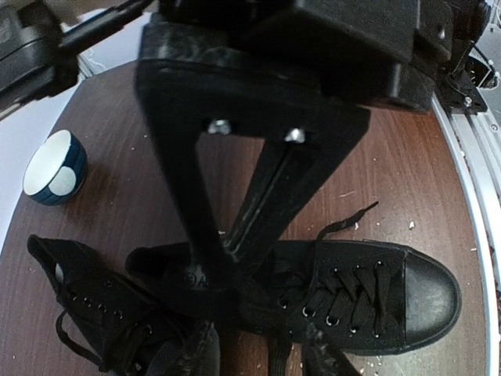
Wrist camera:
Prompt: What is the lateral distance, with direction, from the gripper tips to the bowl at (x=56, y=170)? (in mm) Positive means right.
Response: -260

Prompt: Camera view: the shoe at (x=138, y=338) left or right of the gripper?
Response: left

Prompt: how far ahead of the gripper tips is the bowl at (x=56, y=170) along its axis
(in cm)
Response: 19.3

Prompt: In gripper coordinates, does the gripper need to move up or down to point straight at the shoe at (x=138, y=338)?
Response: down

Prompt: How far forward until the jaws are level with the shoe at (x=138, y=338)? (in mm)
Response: 44

